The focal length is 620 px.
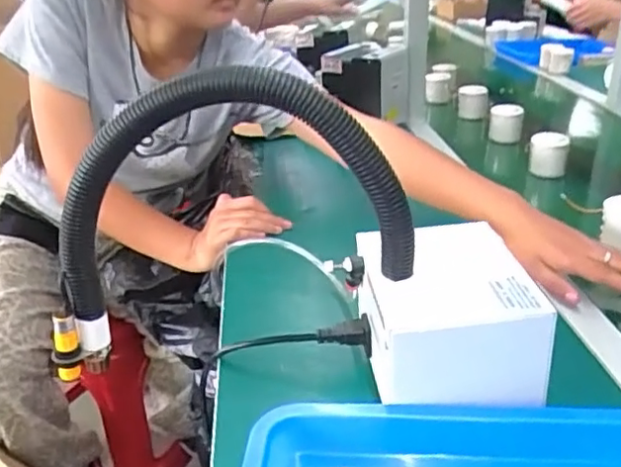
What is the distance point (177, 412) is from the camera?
3.665ft

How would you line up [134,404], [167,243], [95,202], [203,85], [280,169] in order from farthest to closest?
1. [134,404]
2. [280,169]
3. [167,243]
4. [95,202]
5. [203,85]

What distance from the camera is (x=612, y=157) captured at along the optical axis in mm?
1402

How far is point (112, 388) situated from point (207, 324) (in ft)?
1.192

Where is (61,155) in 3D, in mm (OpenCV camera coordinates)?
(-369, -115, 916)

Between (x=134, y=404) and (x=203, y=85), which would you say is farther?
(x=134, y=404)

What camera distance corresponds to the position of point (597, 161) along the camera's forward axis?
143.3cm

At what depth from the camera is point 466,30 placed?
2191mm

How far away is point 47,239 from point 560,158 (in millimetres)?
862

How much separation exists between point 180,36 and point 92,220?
39.5 cm

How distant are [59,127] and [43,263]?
0.274 m

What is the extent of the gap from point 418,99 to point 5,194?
79.3cm

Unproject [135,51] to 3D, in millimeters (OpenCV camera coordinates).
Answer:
(-251, -261, 888)

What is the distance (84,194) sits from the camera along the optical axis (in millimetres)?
519

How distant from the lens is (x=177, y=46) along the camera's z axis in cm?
86.0

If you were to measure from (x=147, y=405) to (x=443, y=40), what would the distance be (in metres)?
2.141

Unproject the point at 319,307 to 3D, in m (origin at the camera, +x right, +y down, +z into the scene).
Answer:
(0.011, 0.084, 0.706)

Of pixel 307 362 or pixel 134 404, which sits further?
pixel 134 404

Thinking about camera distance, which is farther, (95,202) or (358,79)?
(358,79)

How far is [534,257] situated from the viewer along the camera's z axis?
2.136 feet

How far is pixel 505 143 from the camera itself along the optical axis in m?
1.141

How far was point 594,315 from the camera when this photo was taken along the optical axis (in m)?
0.630

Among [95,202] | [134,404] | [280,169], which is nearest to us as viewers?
[95,202]
